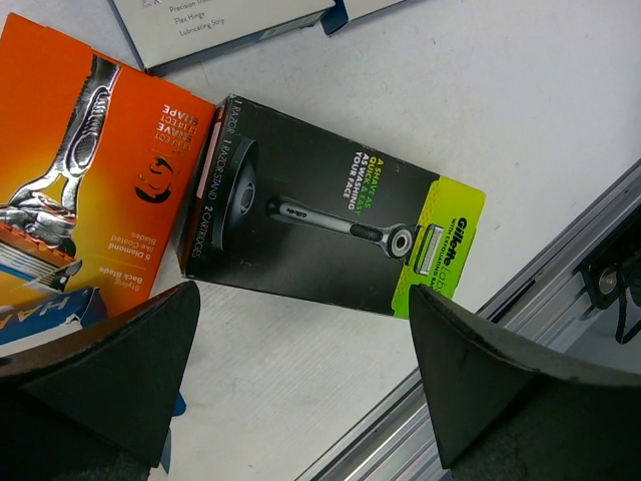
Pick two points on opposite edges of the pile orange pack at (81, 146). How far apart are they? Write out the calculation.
True span: about 13.3 cm
Endpoints: (24, 303), (113, 60)
Span in the image = sqrt((113 - 24)^2 + (303 - 60)^2) = 259 px
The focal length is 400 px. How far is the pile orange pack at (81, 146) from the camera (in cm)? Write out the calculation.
Distance = focal length * true span / span in the image = 400 * 13.3 / 259 = 20.5 cm
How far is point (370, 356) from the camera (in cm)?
32.7
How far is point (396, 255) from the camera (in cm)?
25.0
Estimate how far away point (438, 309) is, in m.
0.117
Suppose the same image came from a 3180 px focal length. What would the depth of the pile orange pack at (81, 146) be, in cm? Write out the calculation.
Distance = focal length * true span / span in the image = 3180 * 13.3 / 259 = 163.3 cm
